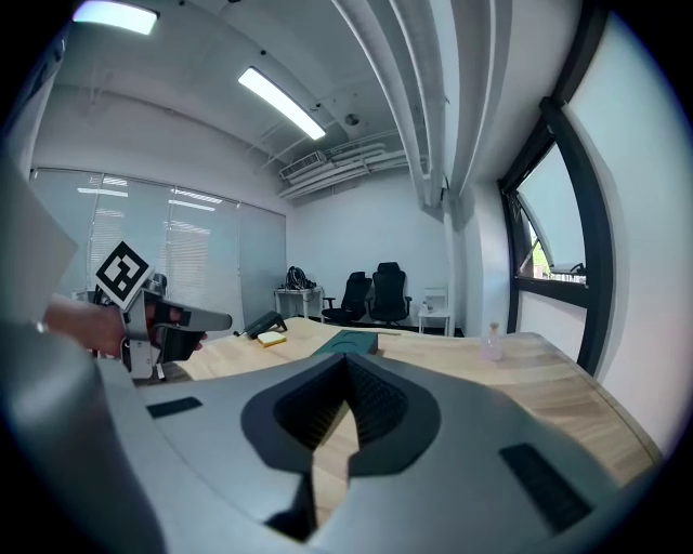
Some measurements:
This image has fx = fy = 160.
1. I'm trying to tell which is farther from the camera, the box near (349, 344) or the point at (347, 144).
point at (347, 144)
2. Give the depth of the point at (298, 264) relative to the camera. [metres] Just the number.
3.60
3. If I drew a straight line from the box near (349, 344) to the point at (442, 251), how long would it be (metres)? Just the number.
2.45
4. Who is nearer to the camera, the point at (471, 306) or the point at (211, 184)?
point at (471, 306)
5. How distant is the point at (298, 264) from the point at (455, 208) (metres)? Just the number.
3.21
